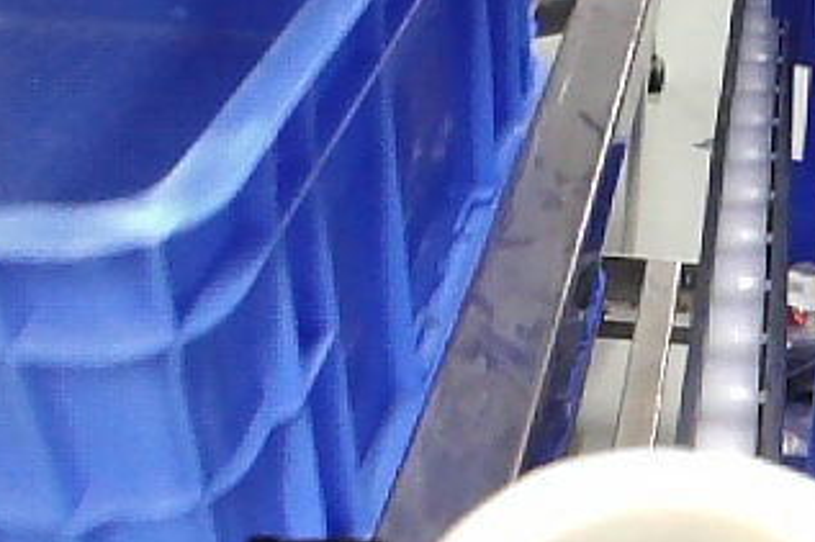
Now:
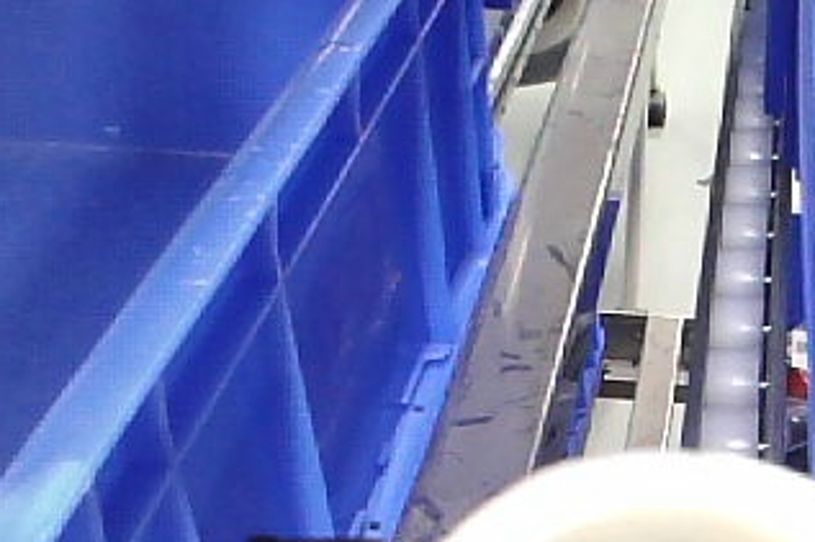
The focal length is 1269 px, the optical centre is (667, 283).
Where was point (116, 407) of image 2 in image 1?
[288, 88]
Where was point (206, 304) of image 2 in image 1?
[340, 43]
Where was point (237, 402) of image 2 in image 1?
[352, 145]
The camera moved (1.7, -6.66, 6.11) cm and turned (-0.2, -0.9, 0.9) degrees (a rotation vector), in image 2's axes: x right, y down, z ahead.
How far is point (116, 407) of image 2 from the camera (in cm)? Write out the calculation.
Same point in image 1: (288, 88)
Lens distortion: small
With the camera's turn undone = (288, 88) rotated by (0.2, 0.9, -0.9) degrees = (306, 90)
Disparity in y = 90 - 407 = -317 px
Pixels from centre = 90 - 283 = -193 px
Depth = (focal length * move down - pixels from centre * move ahead) / disparity = (1269 * (-6.66) - (-193) * 6.11) / (-317) = (-8451.54 - (-1179.23)) / (-317) = -7272.31 / (-317) = 22.9 cm
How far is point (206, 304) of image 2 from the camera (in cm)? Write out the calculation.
Same point in image 1: (340, 43)
Lens distortion: small
With the camera's turn undone = (340, 43) rotated by (0.2, 0.9, -0.9) degrees = (357, 44)
Disparity in y = 44 - 304 = -260 px
Pixels from centre = 44 - 283 = -239 px
Depth = (focal length * move down - pixels from centre * move ahead) / disparity = (1269 * (-6.66) - (-239) * 6.11) / (-260) = (-8451.54 - (-1460.29)) / (-260) = -6991.25 / (-260) = 26.9 cm
